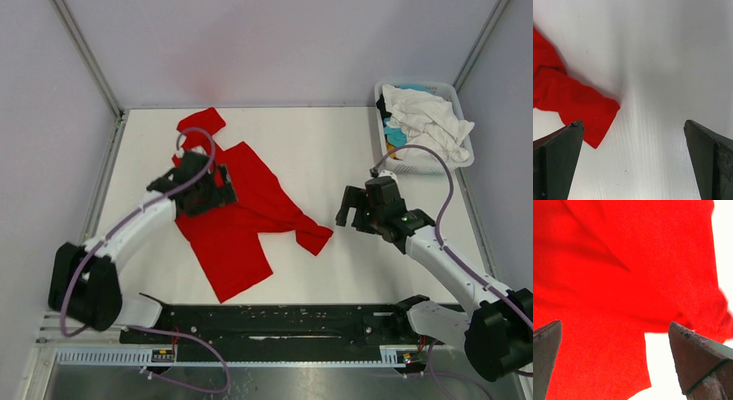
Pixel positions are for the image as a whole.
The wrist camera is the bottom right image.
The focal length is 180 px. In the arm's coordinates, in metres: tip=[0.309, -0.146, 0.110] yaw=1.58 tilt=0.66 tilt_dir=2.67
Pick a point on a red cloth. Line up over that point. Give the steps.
Red cloth: pixel (605, 275)
Going straight down, the gripper lands at: (589, 295)
Gap right in the picture ≈ 0.022 m
Gap up in the picture ≈ 0.025 m
Picture right, in the arm's axes = (cos(yaw), sin(yaw)) = (cos(1.58), sin(1.58)) = (-0.009, 1.000)
Picture up, in the arm's axes = (-sin(yaw), cos(yaw)) = (-1.000, -0.009)
Move = gap right × picture right + gap up × picture up = 0.022 × (-0.009, 1.000) + 0.025 × (-1.000, -0.009) = (-0.025, 0.022) m
Goal = tip + move = (0.309, -0.146) + (-0.025, 0.022) = (0.284, -0.124) m
Distance to move = √((-0.025)² + 0.022²) = 0.033 m
Lined up before moving (within 0.02 m)? 0.033 ≥ 0.02, so no
